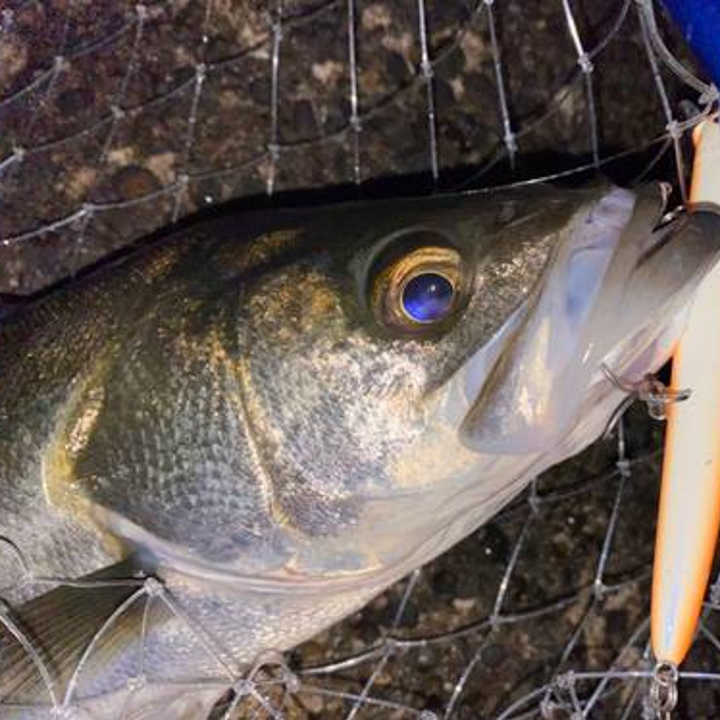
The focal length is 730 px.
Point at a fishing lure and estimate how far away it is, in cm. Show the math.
Location: (705, 403)
Endpoints: (670, 665), (717, 122)
Size in pixels = √((717 − 670)² + (665 − 122)²) = 545 px
Real size ≈ 12.6 cm
Distance from the camera = focal length × real size ÷ size in pixels = 730 × 12.6 ÷ 545 = 16.9 cm
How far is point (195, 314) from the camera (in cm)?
15.2
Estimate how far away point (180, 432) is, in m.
0.148
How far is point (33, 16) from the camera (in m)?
0.224
